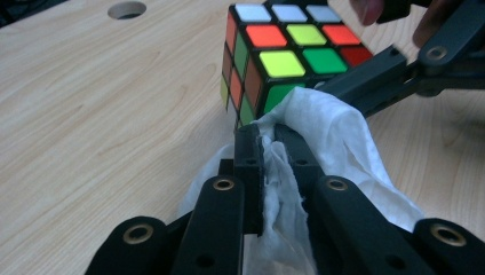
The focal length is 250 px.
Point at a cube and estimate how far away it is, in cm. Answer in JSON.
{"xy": [292, 46], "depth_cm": 14.0}
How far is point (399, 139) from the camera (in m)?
0.207
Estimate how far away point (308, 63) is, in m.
0.133
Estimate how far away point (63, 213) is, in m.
0.167
